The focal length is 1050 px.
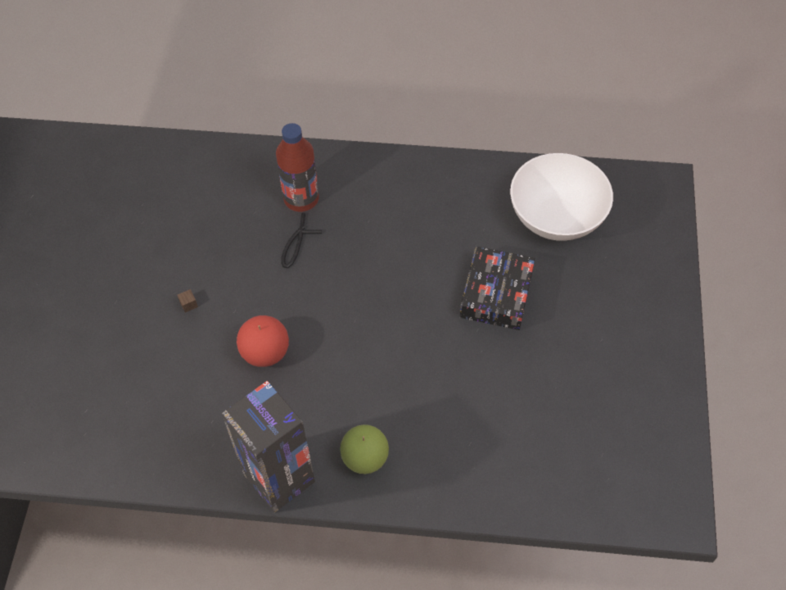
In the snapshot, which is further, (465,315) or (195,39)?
(195,39)

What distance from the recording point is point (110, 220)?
1710 millimetres

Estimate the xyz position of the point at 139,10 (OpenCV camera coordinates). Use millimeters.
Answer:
(-740, -831, 3061)

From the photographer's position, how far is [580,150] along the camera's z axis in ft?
9.079

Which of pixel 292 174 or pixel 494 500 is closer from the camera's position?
pixel 494 500

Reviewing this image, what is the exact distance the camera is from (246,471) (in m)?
1.431

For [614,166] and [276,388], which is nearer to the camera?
[276,388]

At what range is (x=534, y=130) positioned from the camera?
2.804 meters

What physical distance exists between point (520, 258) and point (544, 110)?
1320mm

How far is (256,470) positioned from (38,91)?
1921mm

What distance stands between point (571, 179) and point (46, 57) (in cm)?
185.0

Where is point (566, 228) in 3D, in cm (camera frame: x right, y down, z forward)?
(28.0, -10.7, 168.6)

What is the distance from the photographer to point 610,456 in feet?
4.872

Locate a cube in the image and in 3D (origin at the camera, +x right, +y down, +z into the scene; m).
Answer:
[187, 301], at (-0.314, 0.009, 1.603)

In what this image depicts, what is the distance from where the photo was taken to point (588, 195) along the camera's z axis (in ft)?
5.582

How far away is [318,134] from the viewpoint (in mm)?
2807

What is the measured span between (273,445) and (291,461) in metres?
0.082

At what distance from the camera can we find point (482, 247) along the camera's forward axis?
5.339ft

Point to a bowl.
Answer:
[561, 196]
